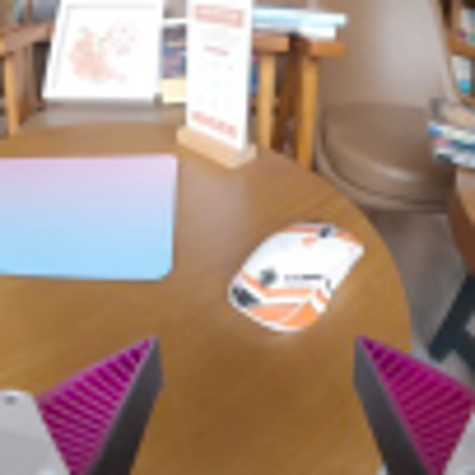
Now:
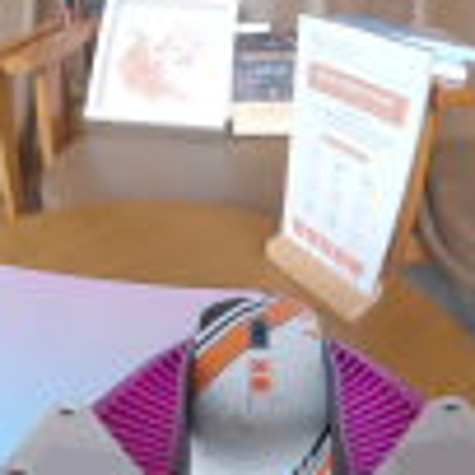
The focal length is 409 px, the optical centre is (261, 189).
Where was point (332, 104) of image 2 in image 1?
[209, 26]
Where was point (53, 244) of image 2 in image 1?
[29, 146]
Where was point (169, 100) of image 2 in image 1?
[110, 81]
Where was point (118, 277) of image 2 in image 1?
[75, 156]
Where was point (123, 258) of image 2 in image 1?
[78, 148]
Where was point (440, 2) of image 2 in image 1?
out of view
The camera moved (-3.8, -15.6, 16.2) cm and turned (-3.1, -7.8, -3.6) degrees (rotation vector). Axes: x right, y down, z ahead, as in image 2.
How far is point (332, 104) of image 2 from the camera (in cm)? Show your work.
Match in image 1: (209, 26)
Lens distortion: too large to triangulate
Estimated depth ≈ 27.4 cm
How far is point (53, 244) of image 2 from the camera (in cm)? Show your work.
Match in image 1: (29, 146)
Lens distortion: too large to triangulate
Estimated depth ≈ 35.9 cm
